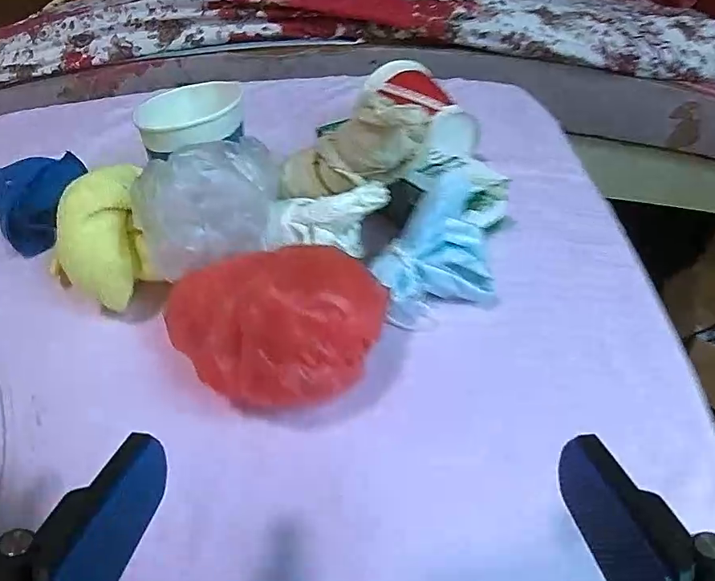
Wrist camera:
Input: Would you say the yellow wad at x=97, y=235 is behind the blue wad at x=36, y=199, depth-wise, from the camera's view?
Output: no
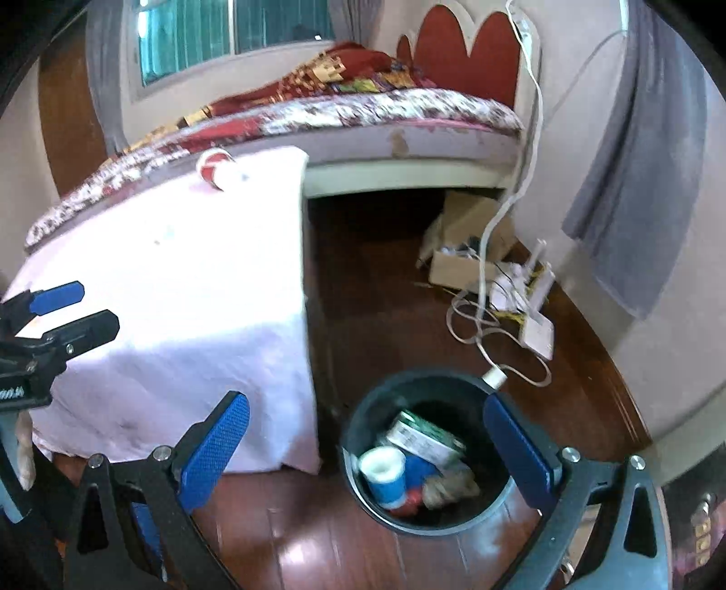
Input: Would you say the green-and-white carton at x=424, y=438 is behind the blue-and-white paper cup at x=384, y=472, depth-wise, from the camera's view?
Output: yes
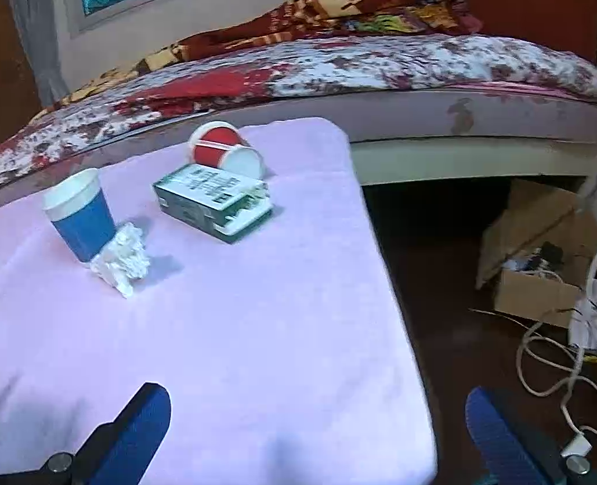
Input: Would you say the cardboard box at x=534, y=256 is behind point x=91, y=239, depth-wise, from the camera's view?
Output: yes
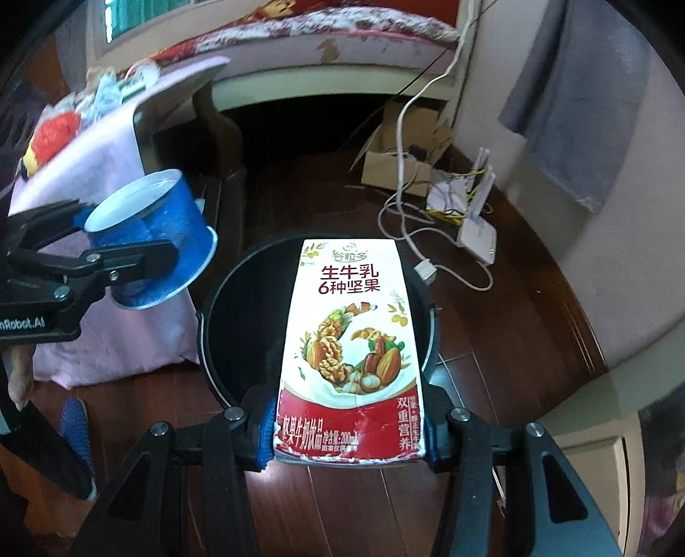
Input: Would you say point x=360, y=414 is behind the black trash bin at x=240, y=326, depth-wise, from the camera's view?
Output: no
